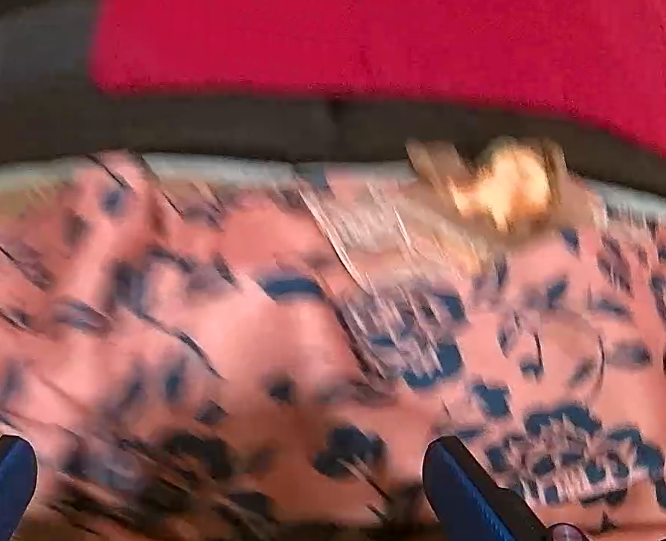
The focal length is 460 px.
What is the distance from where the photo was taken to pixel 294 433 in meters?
0.18

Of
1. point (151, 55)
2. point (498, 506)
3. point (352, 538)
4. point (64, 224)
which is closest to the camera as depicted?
point (498, 506)

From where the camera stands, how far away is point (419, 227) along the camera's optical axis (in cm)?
29.1

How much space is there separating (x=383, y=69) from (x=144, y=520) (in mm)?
418

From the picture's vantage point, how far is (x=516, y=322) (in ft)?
0.78

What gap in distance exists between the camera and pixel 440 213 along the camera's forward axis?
30.4 centimetres

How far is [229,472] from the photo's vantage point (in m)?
0.16

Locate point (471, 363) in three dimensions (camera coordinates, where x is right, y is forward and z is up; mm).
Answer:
(71, 220, -44)

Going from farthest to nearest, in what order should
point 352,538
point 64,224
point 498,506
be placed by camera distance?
1. point 64,224
2. point 352,538
3. point 498,506

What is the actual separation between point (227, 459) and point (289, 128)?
344mm

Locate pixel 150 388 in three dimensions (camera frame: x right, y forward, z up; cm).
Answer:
(-7.5, 17.5, -4.9)

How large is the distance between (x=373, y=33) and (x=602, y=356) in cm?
35.3

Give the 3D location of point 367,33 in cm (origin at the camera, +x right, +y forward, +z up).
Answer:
(4.5, 41.0, 23.2)

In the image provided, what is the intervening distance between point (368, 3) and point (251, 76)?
5.66 inches

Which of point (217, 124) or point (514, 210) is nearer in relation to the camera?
point (514, 210)

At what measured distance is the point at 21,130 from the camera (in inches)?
15.14

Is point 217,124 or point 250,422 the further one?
point 217,124

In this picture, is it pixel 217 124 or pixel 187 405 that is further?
pixel 217 124

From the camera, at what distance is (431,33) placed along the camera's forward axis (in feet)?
1.36

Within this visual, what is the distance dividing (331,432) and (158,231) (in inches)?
5.48

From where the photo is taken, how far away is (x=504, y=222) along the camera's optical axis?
0.969 feet

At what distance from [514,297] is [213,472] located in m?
0.19

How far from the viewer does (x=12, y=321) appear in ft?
0.58
